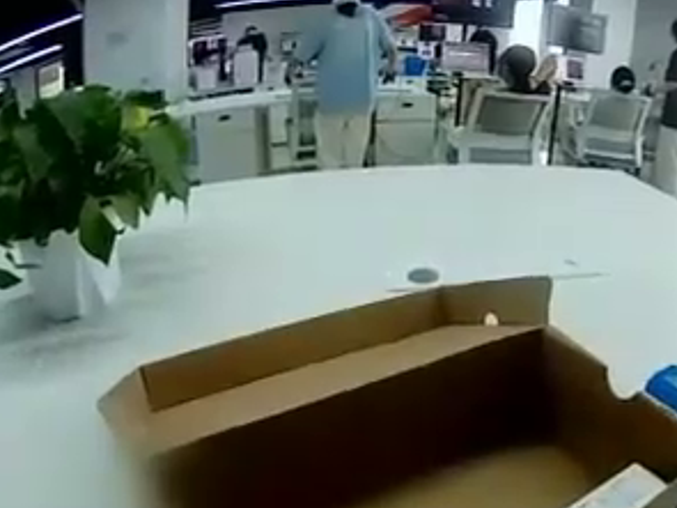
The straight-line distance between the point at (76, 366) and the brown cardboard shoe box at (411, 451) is 40 cm.
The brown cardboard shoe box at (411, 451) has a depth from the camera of 31 cm.
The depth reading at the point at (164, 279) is 67 cm.
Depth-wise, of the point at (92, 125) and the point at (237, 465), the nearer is the point at (237, 465).
